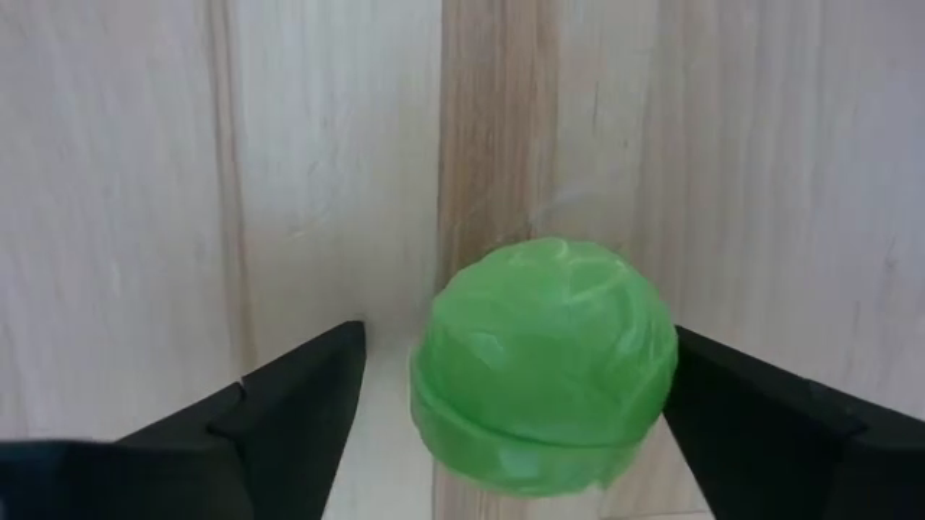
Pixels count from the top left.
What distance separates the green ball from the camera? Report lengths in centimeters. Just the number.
7.6
